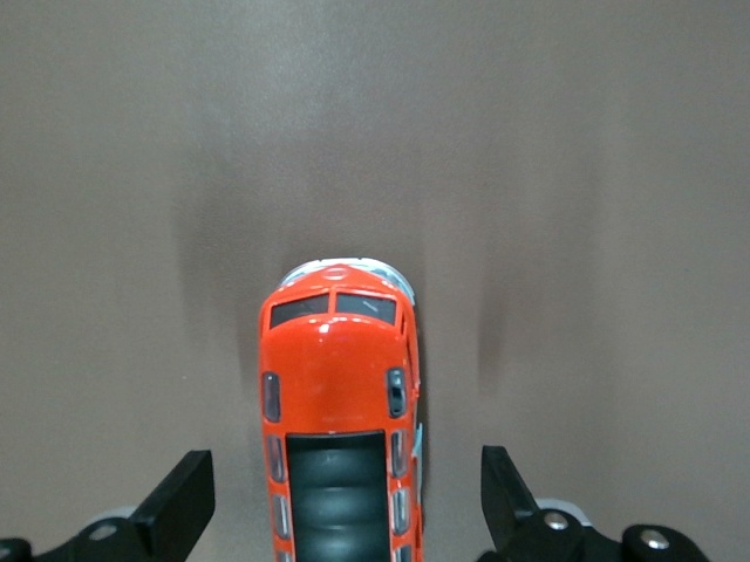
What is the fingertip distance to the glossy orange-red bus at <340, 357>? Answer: about 0.060 metres
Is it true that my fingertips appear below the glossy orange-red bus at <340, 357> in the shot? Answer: yes
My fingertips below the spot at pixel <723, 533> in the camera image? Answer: no
